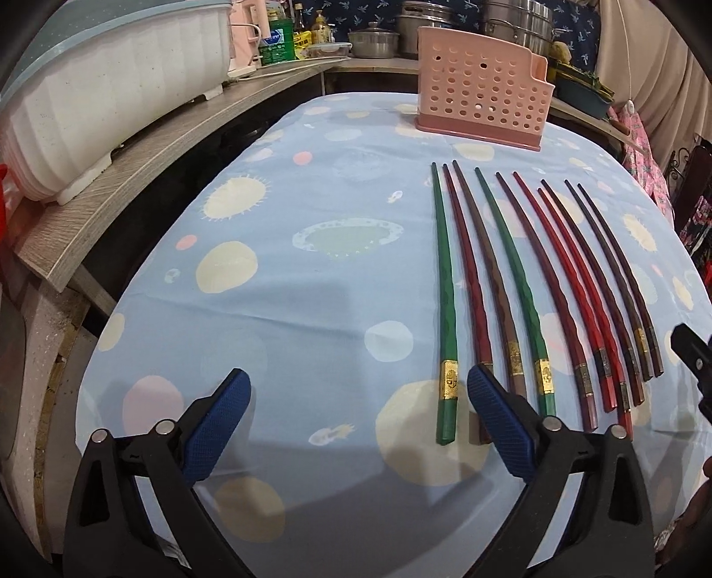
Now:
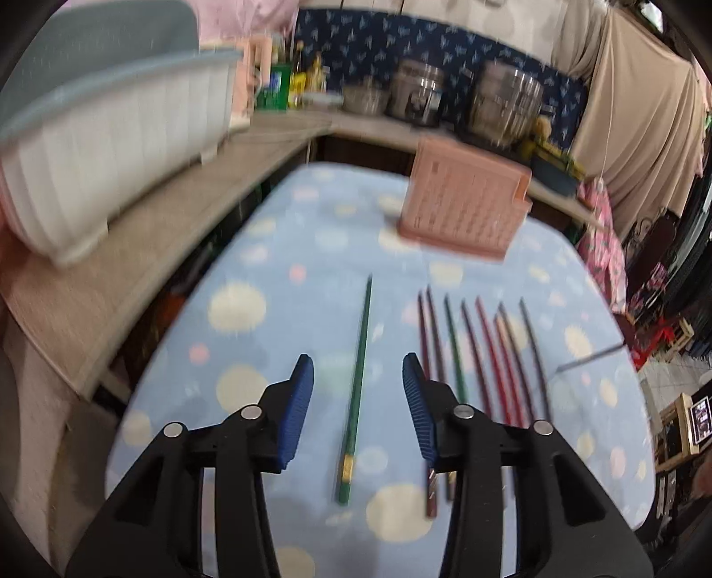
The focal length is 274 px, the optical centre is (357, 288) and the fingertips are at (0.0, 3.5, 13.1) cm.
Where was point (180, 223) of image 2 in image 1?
[178, 133]
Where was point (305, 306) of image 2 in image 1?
[310, 182]
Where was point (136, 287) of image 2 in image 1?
[125, 181]
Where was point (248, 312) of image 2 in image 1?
[246, 198]
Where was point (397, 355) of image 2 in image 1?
[422, 215]
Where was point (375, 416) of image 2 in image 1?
[395, 281]
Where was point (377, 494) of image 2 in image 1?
[394, 394]
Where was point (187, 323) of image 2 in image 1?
[181, 221]
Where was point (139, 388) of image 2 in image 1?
[124, 292]
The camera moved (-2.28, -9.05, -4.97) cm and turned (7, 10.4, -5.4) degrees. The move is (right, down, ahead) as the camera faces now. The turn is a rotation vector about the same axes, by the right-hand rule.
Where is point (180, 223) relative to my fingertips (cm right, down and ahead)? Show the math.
Match in image 1: (178, 133)
Lens distortion: too large to triangulate
Estimated depth ~ 24.4 cm
Right of the camera ~ -18.9 cm
Down from the camera ~ -6.9 cm
Offset = (right, down, depth) - fingertips = (-18.9, -6.9, 24.4) - (0.0, 3.5, 13.1) = (-18.9, -10.4, 11.3) cm
Would the fingertips close on that exact spot? no
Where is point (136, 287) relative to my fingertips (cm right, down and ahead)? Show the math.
Match in image 1: (125, 181)
Lens distortion: too large to triangulate
Estimated depth ~ 17.8 cm
Right of the camera ~ -18.8 cm
Down from the camera ~ -0.1 cm
Offset = (right, down, depth) - fingertips = (-18.8, -0.1, 17.8) - (0.0, 3.5, 13.1) = (-18.8, -3.6, 4.7) cm
Would the fingertips close on that exact spot? no
